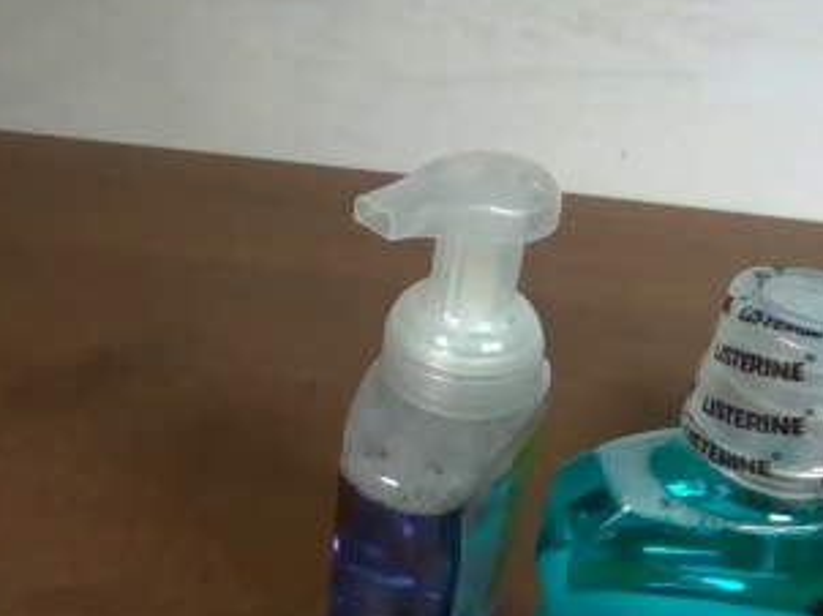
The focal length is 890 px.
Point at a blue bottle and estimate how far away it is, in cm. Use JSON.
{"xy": [453, 385], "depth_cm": 21.4}
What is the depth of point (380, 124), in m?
0.609
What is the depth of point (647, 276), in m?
0.529
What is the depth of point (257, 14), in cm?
57.5
